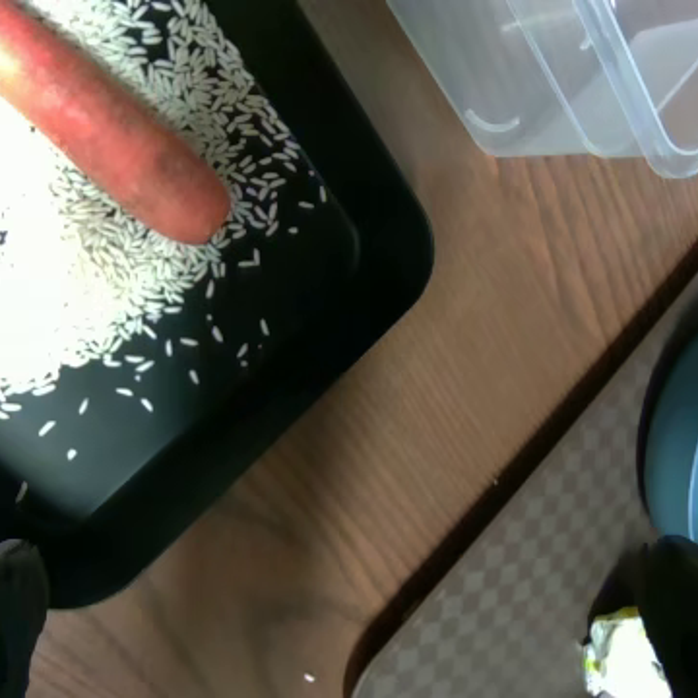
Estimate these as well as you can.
how far do my fingers have to go to hit the carrot located at column 57, row 86, each way
(in centimeters) Answer in JSON. Positive means right and down and forward. Answer: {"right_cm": -8.2, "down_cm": -6.1, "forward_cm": 12.5}
After going 8 cm forward, am I still short of the black tray located at column 109, row 507? Answer in JSON. Answer: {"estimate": true}
